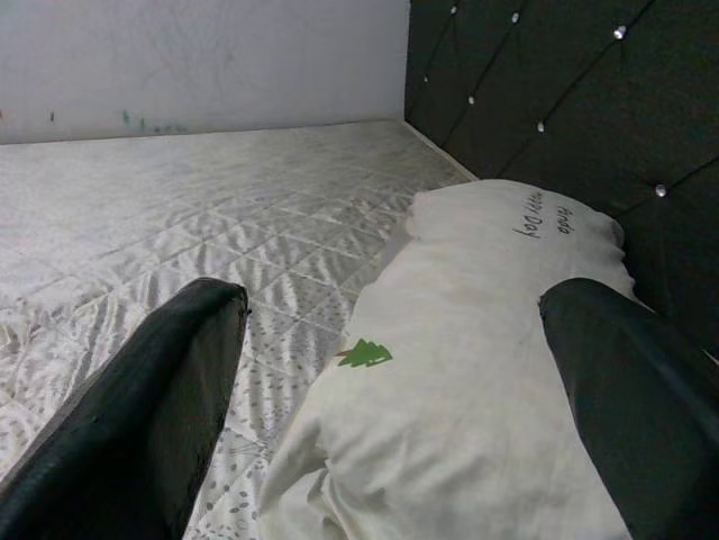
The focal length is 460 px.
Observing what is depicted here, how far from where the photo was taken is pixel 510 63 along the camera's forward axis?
91.4cm

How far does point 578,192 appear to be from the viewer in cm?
79.1

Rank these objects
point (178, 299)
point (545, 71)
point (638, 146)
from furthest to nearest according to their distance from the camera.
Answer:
point (545, 71), point (638, 146), point (178, 299)

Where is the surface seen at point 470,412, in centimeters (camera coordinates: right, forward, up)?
(8.7, 36.2, -11.4)

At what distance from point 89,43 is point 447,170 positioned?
98.6 cm

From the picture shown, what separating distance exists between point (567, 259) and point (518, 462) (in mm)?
258

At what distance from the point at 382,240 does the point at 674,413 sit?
79.5 centimetres

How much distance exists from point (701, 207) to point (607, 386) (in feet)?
2.165

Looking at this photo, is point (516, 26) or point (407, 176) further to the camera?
point (407, 176)

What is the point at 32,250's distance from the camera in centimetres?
80.4

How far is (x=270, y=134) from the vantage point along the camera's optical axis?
133.7cm

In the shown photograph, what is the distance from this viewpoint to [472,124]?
107.6 centimetres

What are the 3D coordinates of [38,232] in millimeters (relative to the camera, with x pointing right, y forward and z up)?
(-604, 854, 67)

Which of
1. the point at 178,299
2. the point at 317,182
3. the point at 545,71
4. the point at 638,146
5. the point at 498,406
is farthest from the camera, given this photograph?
the point at 317,182

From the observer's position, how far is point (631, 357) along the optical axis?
0.075 metres

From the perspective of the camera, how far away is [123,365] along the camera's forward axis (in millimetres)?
67

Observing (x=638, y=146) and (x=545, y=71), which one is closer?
(x=638, y=146)

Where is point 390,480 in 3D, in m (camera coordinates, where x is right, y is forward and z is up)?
(0.024, 0.364, -0.170)

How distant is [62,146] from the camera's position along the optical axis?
122.8 centimetres

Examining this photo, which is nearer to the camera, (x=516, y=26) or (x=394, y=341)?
(x=394, y=341)

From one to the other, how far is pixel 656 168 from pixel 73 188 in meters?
1.121

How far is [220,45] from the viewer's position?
1.257 metres

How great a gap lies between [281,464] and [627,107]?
0.679 meters
